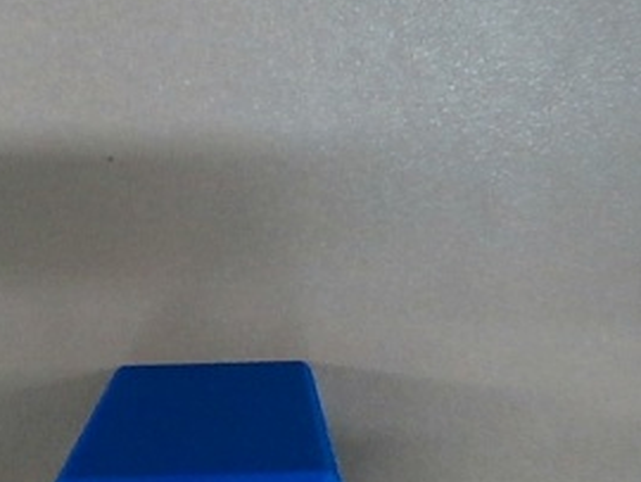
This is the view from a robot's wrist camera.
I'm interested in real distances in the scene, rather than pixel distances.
* **the point at column 452, row 378 distance from the point at column 198, row 13:** 10.0 centimetres.
* **distance from the point at column 556, row 264 to the point at column 3, row 305:** 12.5 centimetres.
* **estimated depth of the point at column 352, row 150:** 20.5 centimetres.
* **the point at column 198, row 13 z distance from camera:** 19.8 centimetres.
